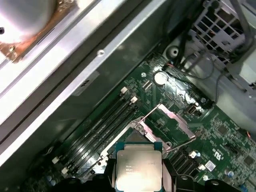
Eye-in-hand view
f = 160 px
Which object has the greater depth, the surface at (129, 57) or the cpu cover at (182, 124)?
Probably the cpu cover at (182, 124).
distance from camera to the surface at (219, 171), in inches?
Its depth is about 9.2 inches.
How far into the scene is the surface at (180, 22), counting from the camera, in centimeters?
That's 25.9 centimeters.
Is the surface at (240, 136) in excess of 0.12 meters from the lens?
yes
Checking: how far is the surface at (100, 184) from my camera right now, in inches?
Approximately 4.0 inches.
